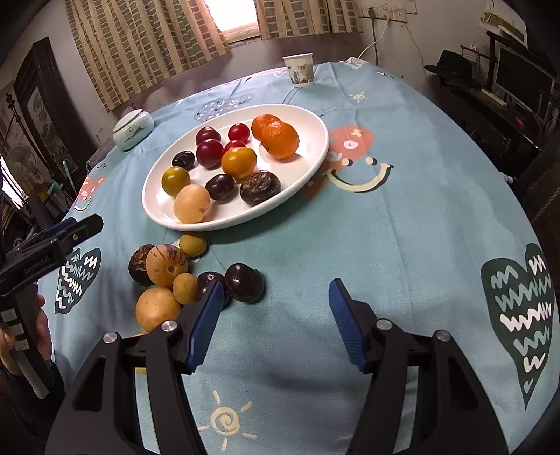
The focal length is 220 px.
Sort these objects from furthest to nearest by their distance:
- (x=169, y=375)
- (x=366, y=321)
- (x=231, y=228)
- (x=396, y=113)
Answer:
(x=396, y=113) > (x=231, y=228) > (x=366, y=321) > (x=169, y=375)

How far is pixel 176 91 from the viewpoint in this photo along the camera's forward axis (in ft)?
3.193

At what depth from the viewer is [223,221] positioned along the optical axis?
7.04 inches

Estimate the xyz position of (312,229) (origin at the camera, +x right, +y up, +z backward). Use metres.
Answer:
(0.032, -0.001, -0.195)

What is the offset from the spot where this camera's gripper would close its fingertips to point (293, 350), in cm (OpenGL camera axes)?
(1.0, -5.0, -0.7)

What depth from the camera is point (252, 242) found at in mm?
203

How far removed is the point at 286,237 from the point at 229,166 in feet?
0.345

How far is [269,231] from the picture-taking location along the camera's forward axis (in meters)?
0.206

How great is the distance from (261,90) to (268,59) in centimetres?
66.5

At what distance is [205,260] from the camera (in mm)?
203

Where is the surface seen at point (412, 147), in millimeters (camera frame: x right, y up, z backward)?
(169, 101, -216)

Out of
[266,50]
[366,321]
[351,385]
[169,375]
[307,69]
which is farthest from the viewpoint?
[266,50]

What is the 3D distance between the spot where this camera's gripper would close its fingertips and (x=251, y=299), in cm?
4.0

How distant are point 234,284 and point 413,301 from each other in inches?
5.35

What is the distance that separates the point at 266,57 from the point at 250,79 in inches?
20.56

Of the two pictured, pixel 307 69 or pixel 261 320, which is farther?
pixel 307 69

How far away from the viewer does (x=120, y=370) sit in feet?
0.160

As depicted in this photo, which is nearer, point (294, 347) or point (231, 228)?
point (294, 347)

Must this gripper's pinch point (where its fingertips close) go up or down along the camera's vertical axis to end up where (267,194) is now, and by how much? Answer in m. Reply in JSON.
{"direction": "up", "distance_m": 0.069}

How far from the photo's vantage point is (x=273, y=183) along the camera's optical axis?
7.92 inches

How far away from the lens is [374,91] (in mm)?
323

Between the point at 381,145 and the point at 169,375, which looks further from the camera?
the point at 381,145

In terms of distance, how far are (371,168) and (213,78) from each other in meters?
1.146

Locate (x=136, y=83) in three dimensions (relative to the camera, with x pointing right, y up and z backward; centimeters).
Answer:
(-82.4, 85.3, -84.1)

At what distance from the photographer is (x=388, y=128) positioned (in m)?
0.249

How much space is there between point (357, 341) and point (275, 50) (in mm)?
1213

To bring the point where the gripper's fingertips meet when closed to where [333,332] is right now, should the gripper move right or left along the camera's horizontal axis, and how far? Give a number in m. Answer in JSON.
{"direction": "right", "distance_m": 0.039}
